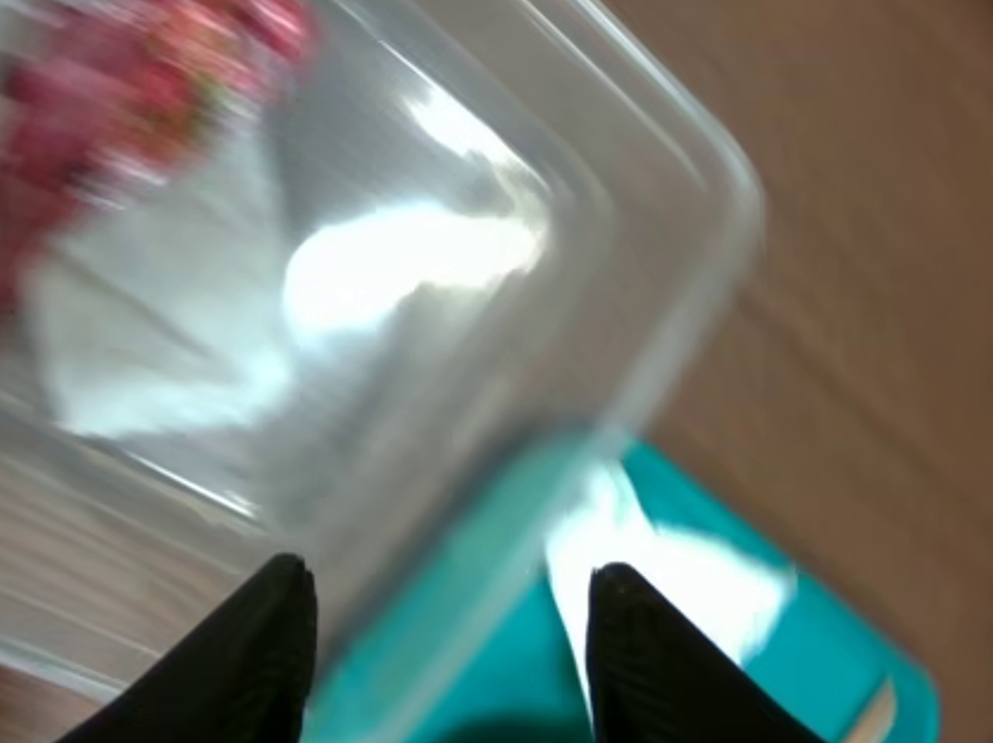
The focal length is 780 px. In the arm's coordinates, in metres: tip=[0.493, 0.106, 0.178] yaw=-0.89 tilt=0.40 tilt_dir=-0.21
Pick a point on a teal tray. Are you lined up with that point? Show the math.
Teal tray: pixel (508, 698)
Spot straight below the gripper: (298, 334)
Offset right in the picture ~ 0.086 m
Offset up in the picture ~ -0.172 m
Picture right, in the arm's axes = (cos(yaw), sin(yaw)) = (cos(-0.89), sin(-0.89)) = (0.629, -0.777)
Picture up, in the arm's axes = (-sin(yaw), cos(yaw)) = (0.777, 0.629)
Move = offset right * picture right + offset up * picture up = 0.086 * (0.629, -0.777) + (-0.172) * (0.777, 0.629) = (-0.080, -0.175) m
Target = tip + move = (0.493, 0.106) + (-0.080, -0.175) = (0.413, -0.069) m
Distance to move = sqrt((-0.080)**2 + (-0.175)**2) = 0.192 m
Lined up (within 0.02 m)? 0.192 >= 0.02, so no
